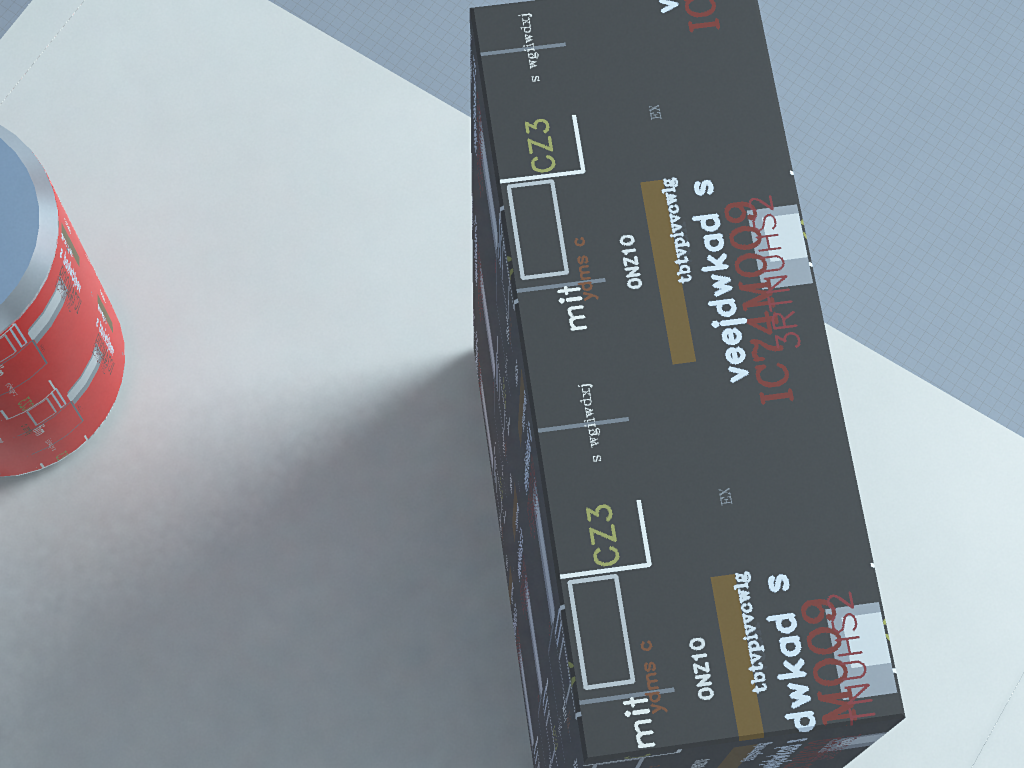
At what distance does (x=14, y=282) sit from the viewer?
501 millimetres

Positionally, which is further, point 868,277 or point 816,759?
point 868,277

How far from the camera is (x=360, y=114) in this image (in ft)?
2.10

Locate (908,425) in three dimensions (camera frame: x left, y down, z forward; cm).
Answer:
(-12.4, 1.3, 60.8)

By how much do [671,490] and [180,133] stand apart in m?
0.31

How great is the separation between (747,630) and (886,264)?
156.7cm

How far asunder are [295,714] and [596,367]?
0.23m

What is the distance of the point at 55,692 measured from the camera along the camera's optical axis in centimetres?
57.7

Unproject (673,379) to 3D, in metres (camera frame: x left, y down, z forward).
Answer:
(-0.032, -0.001, 0.387)

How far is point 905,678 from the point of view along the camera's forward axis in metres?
0.58

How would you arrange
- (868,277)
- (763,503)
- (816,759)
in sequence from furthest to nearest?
(868,277) → (816,759) → (763,503)

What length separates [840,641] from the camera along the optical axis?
37.0cm

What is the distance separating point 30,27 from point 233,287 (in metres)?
0.12

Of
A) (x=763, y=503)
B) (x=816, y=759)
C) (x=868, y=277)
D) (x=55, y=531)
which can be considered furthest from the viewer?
(x=868, y=277)

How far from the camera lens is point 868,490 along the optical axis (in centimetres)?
60.1

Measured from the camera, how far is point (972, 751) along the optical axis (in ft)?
1.89

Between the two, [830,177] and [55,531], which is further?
[830,177]

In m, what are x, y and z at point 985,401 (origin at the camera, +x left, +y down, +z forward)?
(-0.451, 0.017, 1.852)

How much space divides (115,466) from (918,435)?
24.9cm

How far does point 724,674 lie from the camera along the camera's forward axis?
36.8cm

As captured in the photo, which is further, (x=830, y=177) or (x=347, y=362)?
(x=830, y=177)

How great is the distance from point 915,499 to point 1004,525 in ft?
0.09

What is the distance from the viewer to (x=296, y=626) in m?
0.58
